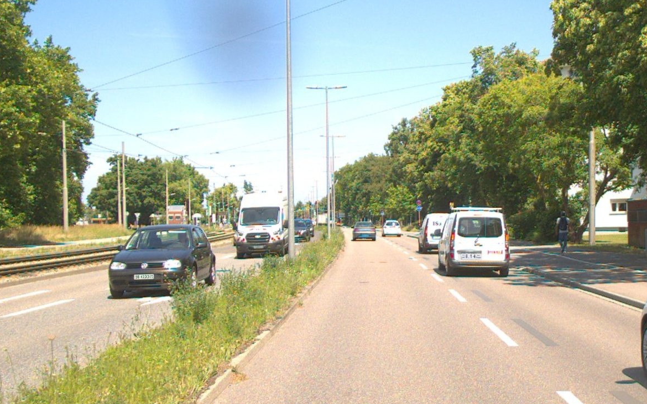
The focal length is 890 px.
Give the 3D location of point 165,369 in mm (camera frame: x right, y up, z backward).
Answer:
(-1433, -1460, -8280)

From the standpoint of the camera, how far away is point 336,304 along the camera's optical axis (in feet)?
53.9

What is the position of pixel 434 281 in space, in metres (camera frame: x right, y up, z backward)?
(2.83, -1.94, -22.58)

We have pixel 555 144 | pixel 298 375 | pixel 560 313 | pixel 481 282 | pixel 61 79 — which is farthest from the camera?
pixel 61 79

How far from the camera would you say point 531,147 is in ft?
147

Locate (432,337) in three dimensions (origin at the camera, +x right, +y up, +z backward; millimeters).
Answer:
(1438, -1706, -11694)

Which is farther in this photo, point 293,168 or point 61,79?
point 61,79

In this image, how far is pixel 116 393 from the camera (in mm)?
7446

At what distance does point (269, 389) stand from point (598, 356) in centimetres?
390

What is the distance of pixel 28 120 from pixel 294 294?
3726 centimetres

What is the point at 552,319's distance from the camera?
1371 centimetres

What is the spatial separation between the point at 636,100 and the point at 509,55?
141 feet

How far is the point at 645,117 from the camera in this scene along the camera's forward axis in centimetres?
2655

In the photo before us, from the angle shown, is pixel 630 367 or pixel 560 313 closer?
pixel 630 367

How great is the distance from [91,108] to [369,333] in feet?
239

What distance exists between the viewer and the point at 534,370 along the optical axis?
9014 millimetres

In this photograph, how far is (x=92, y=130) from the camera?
81184 mm

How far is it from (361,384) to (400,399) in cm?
70

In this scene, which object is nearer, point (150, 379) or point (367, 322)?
point (150, 379)

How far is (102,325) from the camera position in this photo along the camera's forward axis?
1379cm

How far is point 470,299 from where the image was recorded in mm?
17064

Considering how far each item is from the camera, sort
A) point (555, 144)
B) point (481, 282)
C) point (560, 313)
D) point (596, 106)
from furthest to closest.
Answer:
1. point (555, 144)
2. point (596, 106)
3. point (481, 282)
4. point (560, 313)

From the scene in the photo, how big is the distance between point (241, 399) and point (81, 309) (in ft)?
32.2
